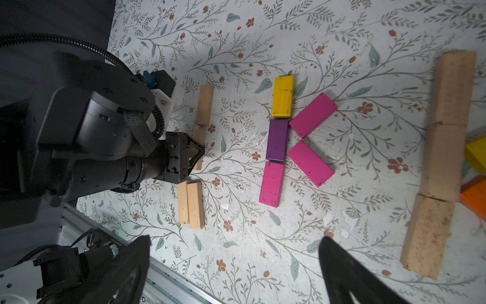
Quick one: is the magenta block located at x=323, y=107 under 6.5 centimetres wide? yes
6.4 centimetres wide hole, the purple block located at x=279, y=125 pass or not yes
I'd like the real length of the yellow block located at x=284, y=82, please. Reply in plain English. around 6.1 centimetres
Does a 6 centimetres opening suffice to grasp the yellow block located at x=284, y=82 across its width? yes
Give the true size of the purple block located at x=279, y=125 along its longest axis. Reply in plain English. Approximately 6.0 centimetres.
